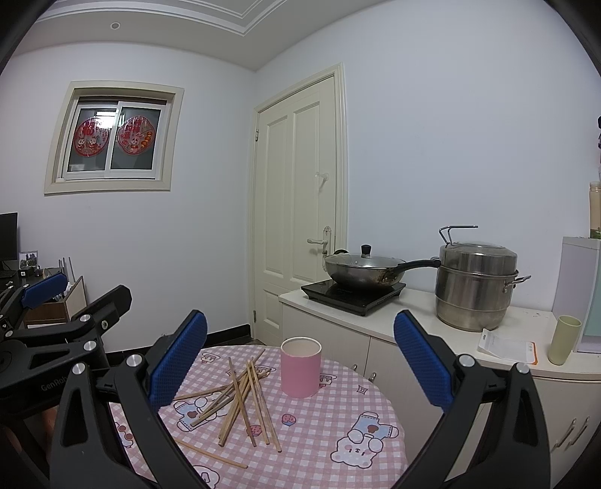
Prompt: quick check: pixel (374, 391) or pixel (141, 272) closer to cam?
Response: pixel (374, 391)

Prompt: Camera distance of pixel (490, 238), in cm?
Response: 70

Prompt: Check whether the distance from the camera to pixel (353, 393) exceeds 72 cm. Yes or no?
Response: no

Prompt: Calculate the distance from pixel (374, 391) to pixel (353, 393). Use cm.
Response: 5

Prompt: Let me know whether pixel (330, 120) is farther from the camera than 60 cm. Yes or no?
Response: yes

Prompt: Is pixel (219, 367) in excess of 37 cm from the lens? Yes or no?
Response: yes

